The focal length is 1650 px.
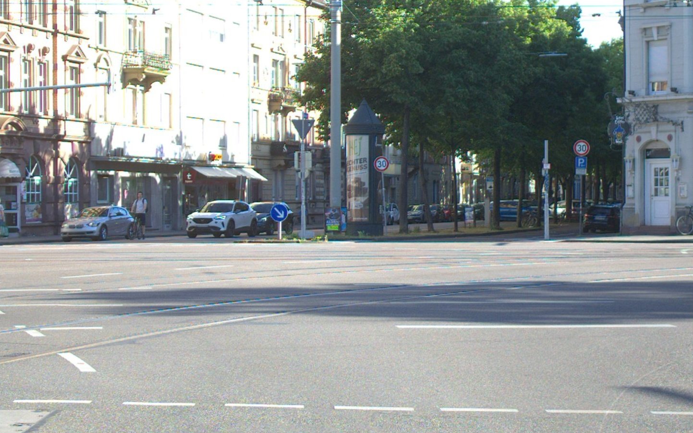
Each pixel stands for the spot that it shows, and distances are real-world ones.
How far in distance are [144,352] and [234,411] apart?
3.72 m

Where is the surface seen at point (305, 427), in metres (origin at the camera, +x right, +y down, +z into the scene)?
(-0.25, 1.29, 10.08)

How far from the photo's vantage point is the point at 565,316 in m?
18.6

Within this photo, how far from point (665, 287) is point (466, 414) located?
13096 millimetres

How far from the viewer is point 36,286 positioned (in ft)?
77.5

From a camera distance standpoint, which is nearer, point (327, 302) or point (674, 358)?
point (674, 358)

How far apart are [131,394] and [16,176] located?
59.8 m

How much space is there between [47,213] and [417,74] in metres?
17.6

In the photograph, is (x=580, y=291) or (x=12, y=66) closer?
(x=580, y=291)

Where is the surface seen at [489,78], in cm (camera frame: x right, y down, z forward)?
(599, -571, 6889)

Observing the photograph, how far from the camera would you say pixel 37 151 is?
69.8m

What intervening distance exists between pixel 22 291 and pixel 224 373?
34.2 ft

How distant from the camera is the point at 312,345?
1506 cm

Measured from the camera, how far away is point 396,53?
67.5m

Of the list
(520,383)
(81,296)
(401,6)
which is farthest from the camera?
(401,6)

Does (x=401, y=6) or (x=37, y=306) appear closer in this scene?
(x=37, y=306)

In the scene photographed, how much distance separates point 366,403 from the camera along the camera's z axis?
11220 mm

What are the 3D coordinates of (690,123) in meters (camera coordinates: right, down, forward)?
(12.07, -3.25, 57.89)

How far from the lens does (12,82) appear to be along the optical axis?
68584 millimetres

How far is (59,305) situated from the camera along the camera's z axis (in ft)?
63.3

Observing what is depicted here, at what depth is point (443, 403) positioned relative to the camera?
11.2m

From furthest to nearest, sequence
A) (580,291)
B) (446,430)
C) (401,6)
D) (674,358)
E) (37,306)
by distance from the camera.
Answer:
(401,6)
(580,291)
(37,306)
(674,358)
(446,430)

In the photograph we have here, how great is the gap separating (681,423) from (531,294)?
11254 mm
